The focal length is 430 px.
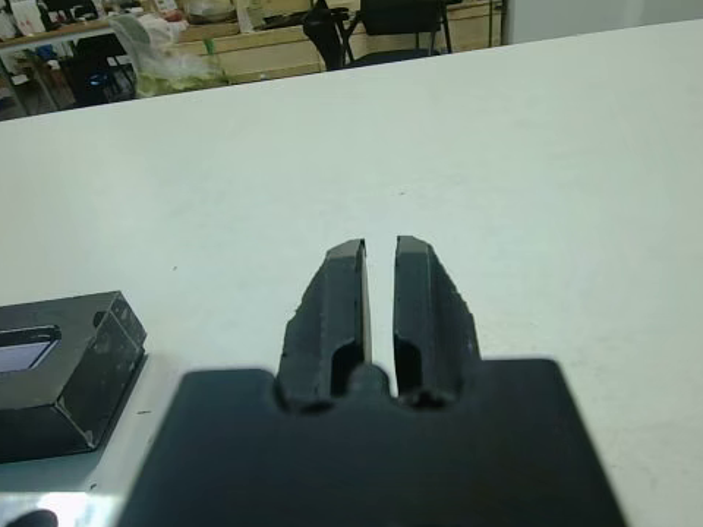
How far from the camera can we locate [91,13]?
336.9cm

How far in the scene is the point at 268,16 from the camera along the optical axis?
104.06 inches

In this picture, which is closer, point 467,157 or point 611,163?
point 611,163

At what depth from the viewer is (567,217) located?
227 millimetres

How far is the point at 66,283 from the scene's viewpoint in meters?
0.260

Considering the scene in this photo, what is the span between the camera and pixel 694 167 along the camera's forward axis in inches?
9.69

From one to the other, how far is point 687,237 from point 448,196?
125 millimetres

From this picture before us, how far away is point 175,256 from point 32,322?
0.095m

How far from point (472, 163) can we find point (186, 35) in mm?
2750

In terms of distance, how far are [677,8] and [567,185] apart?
2.721 metres

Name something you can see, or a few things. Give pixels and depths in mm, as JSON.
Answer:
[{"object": "closed box", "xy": [8, 375], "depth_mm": 157}]

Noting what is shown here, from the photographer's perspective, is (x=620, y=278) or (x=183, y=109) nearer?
(x=620, y=278)

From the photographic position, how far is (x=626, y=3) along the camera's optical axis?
214.6cm

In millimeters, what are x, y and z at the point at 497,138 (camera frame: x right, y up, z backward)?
(113, 97, -330)

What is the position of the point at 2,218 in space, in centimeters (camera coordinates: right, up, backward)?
(-27.5, 3.5, -36.0)

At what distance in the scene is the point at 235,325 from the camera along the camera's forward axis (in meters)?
0.202

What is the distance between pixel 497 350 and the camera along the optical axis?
0.532 feet

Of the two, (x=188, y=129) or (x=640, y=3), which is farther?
(x=640, y=3)
